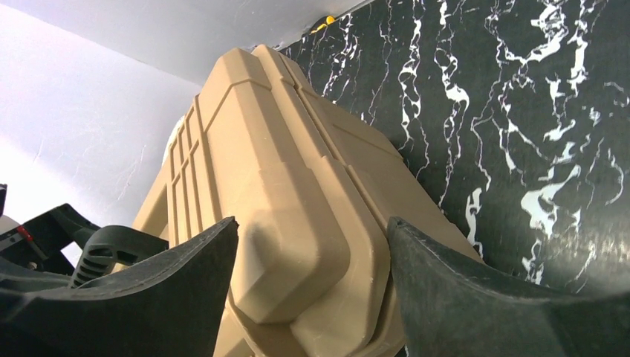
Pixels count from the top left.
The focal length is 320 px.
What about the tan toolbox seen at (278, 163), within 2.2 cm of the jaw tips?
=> no
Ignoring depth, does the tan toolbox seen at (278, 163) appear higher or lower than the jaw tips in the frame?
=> higher
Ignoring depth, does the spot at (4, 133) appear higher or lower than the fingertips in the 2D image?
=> higher
